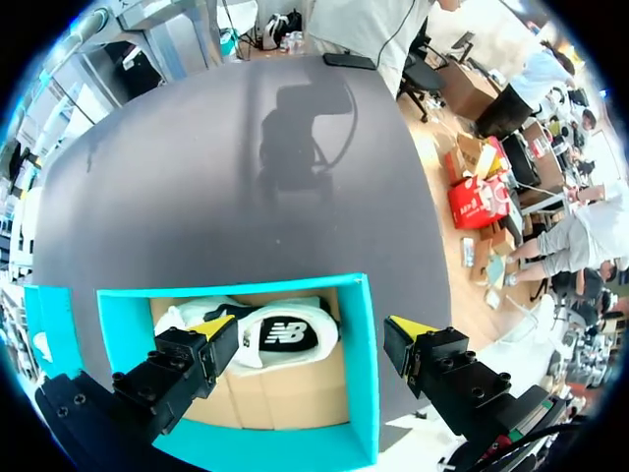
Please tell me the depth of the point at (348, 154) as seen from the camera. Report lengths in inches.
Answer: I'd estimate 15.3in.
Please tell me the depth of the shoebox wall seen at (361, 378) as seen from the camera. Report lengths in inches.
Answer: I'd estimate 8.7in.
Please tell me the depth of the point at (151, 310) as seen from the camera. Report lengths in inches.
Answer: I'd estimate 11.7in.
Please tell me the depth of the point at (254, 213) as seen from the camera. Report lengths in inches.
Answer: I'd estimate 13.8in.
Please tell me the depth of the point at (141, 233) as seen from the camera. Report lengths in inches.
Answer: I'd estimate 12.7in.
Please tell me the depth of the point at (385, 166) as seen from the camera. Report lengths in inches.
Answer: I'd estimate 15.4in.
